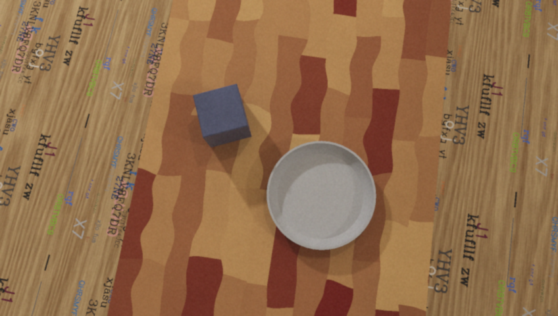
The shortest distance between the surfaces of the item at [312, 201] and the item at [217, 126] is 4.4 cm.
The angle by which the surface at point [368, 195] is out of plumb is 38°.
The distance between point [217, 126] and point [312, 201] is 13.3 cm.
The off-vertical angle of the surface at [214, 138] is 0°.
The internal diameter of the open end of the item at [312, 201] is 11.3 cm.
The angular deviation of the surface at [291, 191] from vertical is 90°.
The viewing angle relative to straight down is 11°.
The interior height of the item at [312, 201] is 1.5 cm.
